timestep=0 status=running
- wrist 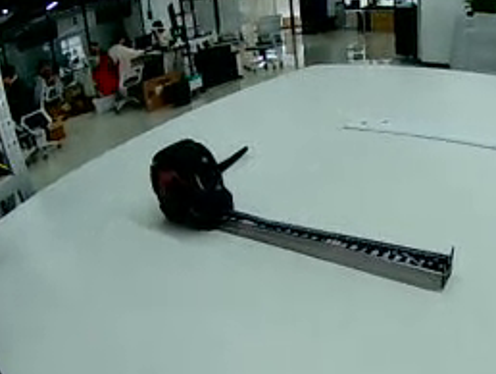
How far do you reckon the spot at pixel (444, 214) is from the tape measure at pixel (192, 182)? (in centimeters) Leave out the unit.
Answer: 25.1
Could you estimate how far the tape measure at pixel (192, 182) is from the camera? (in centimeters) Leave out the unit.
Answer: 40.8
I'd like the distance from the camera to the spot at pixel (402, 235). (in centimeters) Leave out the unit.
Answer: 34.3
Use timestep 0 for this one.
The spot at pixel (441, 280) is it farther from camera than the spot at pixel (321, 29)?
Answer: No.
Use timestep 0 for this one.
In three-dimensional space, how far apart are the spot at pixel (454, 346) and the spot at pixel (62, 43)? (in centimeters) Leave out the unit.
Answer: 726.4
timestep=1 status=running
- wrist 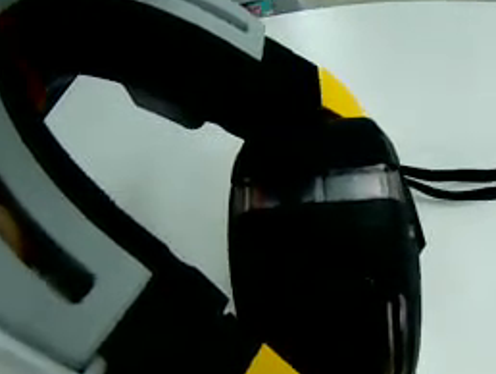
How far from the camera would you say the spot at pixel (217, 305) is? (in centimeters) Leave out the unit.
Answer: 7.1
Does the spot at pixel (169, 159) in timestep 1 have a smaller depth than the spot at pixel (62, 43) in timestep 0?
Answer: Yes.
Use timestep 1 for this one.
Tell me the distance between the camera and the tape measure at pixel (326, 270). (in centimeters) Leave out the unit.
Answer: 8.2
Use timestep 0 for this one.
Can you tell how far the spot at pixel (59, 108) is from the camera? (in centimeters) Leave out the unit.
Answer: 569.9
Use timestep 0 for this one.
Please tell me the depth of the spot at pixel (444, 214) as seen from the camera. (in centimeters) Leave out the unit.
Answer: 36.2
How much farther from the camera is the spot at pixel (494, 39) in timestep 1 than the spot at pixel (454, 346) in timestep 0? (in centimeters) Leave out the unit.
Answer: 11.5
